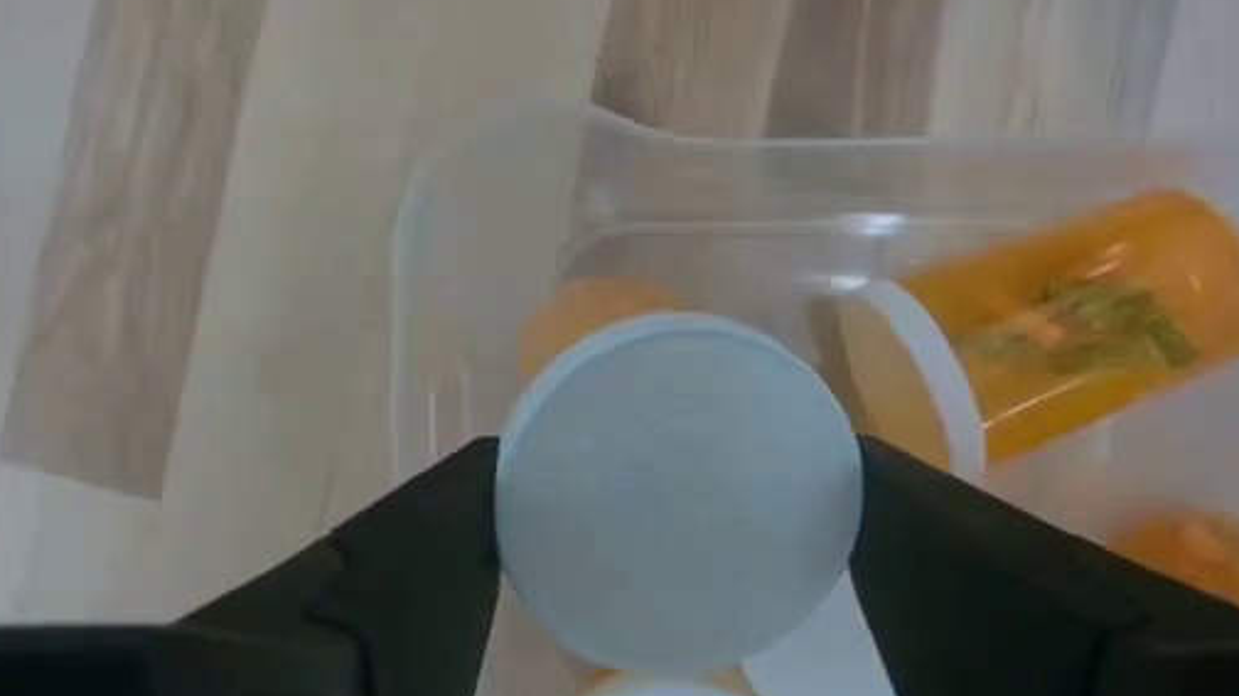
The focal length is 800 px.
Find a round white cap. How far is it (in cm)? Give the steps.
Pixel: (679, 461)
Opposite edges: (679, 313), (679, 672)
Span in the image = 672 - 313 = 359 px
Actual span ≈ 4.6 cm
Distance from the camera = focal length × actual span / span in the image = 800 × 4.6 / 359 = 10.3 cm
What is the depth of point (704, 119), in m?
0.20
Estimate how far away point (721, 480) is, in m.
0.10
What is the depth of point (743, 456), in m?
0.10
